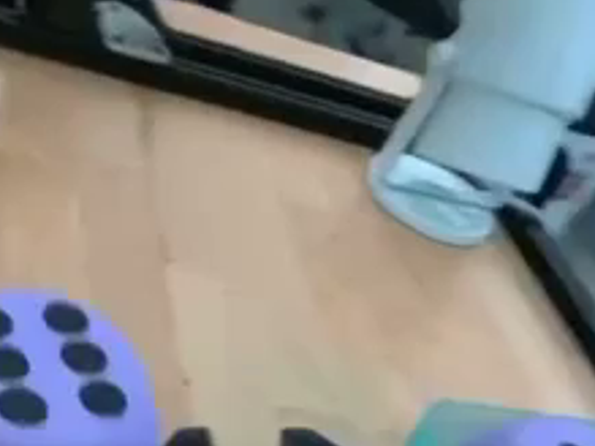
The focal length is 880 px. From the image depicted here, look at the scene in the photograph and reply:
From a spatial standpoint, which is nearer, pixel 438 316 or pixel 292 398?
pixel 292 398

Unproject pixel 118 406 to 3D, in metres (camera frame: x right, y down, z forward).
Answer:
(-0.060, 0.061, 0.284)

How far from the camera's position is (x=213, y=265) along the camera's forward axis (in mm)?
515

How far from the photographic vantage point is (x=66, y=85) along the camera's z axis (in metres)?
0.612

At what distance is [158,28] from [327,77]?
0.535 ft

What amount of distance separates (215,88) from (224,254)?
0.633 feet

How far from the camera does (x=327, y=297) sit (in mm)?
542

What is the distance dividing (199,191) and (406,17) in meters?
0.235

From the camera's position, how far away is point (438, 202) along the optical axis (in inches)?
26.49

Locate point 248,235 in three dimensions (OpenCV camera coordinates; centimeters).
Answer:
(-3.2, 0.8, 55.9)

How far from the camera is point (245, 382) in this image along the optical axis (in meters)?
0.446

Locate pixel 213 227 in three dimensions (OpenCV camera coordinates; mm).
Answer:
(-54, 3, 550)

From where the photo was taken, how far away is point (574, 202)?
2.587m

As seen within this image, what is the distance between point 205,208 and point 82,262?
0.118m

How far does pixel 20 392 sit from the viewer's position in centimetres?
26.9

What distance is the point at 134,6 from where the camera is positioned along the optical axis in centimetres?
66.2

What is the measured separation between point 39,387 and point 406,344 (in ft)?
0.993

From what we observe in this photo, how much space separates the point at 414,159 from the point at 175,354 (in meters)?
0.296

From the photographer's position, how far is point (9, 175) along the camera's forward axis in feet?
1.632
